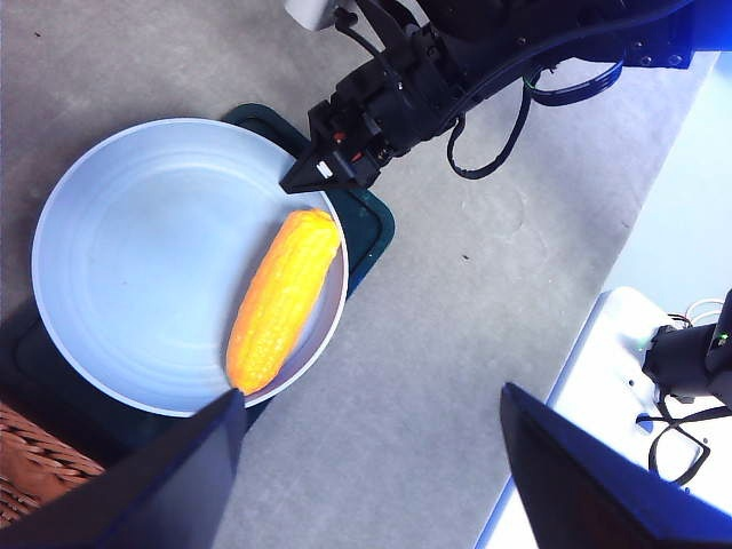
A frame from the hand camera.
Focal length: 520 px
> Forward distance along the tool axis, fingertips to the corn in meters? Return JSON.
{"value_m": 0.221}
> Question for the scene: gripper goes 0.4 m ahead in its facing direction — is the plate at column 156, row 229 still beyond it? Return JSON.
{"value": false}
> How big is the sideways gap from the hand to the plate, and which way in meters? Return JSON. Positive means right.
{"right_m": -0.161}
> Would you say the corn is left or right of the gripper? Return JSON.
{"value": "left"}
